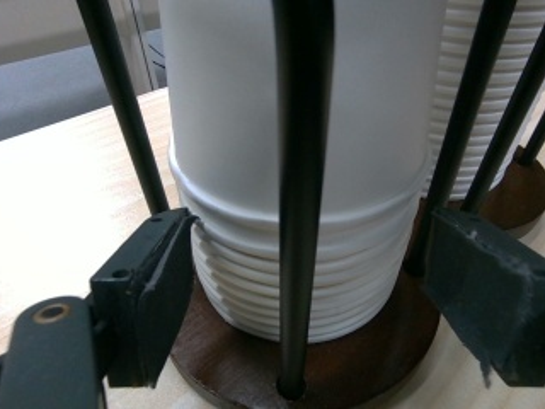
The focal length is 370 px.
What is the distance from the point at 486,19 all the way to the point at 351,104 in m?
0.042

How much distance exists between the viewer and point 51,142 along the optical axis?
9.37 inches

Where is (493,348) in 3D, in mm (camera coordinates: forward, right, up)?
(70, 43, -28)

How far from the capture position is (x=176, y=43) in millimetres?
66

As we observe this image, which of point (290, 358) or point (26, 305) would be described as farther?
point (26, 305)

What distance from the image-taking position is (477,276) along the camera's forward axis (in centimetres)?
7.4

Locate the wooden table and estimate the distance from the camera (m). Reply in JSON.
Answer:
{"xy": [22, 222], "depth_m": 0.182}

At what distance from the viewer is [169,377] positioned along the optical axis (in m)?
0.123

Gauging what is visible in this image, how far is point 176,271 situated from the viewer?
80mm

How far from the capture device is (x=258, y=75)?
68mm

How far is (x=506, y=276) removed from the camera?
66 mm

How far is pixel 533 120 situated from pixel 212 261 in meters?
0.253

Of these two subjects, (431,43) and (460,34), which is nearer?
(431,43)

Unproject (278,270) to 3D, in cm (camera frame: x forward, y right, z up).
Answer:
(9.3, 0.2, -1.6)

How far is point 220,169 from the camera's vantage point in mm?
73

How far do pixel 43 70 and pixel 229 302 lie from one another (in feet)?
7.548

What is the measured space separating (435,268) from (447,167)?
0.034 metres

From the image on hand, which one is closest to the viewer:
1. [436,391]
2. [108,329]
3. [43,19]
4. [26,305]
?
[108,329]
